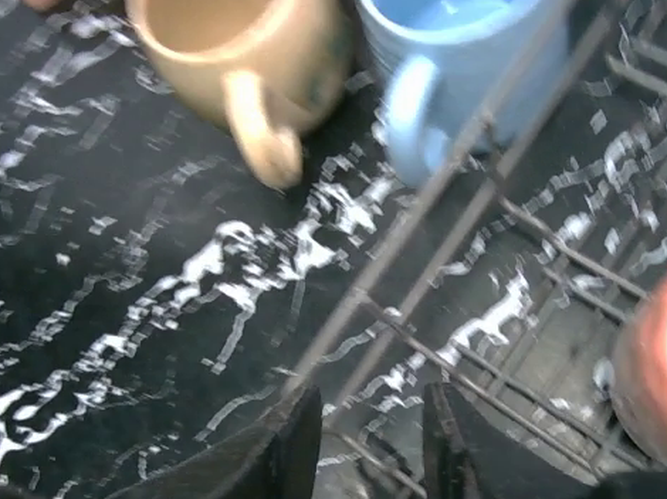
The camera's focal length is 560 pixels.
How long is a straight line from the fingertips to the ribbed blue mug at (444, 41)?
16.4 cm
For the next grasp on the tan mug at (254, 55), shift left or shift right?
Left
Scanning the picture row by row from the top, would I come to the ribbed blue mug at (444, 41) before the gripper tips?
Yes
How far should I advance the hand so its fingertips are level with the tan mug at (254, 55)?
18.0 cm
